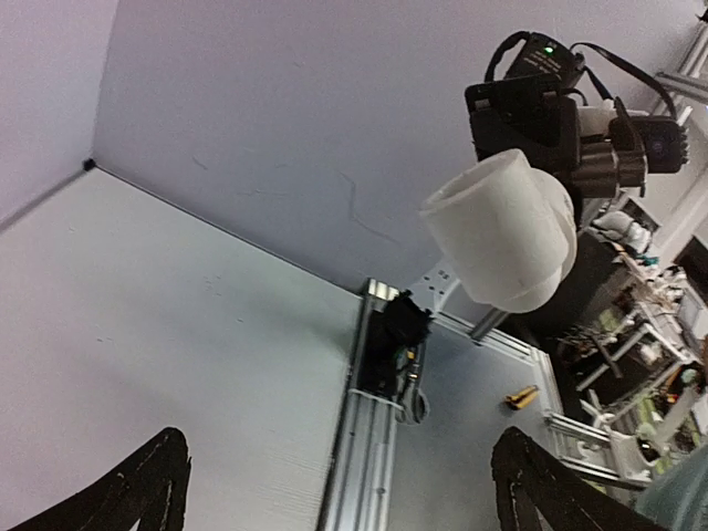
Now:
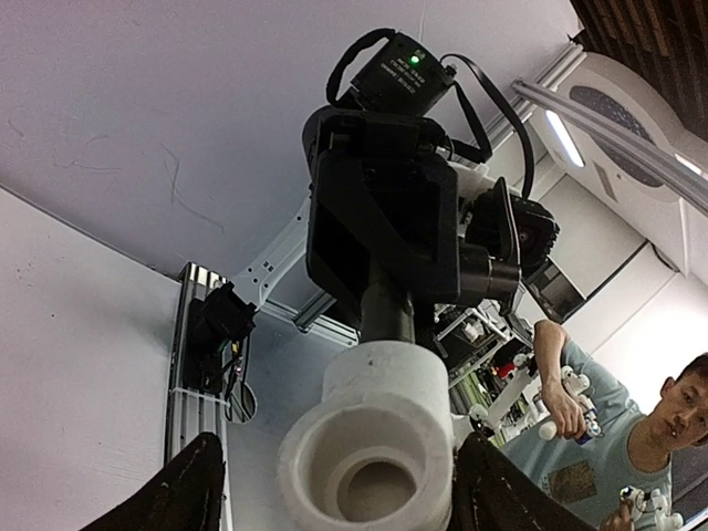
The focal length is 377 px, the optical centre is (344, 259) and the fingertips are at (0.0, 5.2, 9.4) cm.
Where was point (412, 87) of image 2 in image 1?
[551, 72]
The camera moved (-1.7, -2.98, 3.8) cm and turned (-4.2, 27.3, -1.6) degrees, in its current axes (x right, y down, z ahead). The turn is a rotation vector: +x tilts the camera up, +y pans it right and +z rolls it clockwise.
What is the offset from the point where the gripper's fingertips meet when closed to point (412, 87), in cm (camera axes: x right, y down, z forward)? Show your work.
In image 1: (551, 72)
Lens distortion: too large to triangulate
Depth ≈ 23.3 cm
Right of the camera ≈ 4.5 cm
Down from the camera ≈ -11.5 cm
Offset = (right, down, depth) - fingertips = (4.5, -11.5, 23.3) - (0.0, 5.2, 9.4) = (4.5, -16.7, 13.9) cm
Between the fingers? no
